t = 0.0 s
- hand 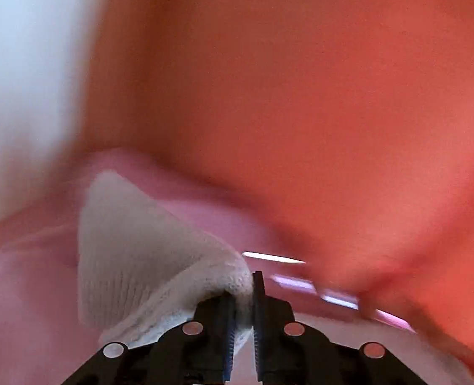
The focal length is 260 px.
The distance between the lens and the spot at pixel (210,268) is 0.094 metres.
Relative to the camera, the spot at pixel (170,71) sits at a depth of 0.259 metres.
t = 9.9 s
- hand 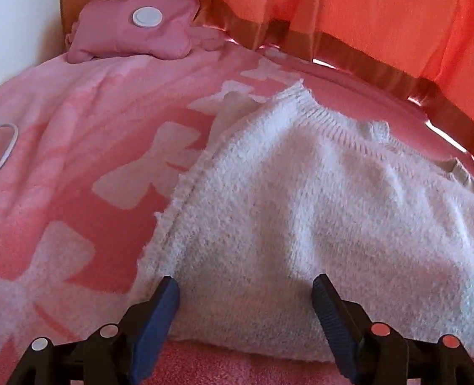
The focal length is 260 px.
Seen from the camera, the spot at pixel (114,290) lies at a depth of 0.124 metres.
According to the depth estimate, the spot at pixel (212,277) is 0.116 metres from the camera.
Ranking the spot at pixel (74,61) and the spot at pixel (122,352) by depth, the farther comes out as the spot at pixel (74,61).
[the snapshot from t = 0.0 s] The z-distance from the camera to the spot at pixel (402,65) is 0.170 metres.
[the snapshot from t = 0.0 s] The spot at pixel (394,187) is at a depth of 0.213 metres.
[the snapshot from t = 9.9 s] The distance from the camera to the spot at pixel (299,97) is 0.228 metres.
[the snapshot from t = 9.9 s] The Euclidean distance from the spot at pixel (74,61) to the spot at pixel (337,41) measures 0.494 metres.
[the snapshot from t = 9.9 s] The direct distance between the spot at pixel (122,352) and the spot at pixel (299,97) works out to 0.235 metres.
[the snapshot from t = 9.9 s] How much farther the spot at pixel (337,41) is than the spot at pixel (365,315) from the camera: 0.350 metres.
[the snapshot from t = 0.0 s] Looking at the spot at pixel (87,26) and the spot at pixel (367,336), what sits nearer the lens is the spot at pixel (87,26).
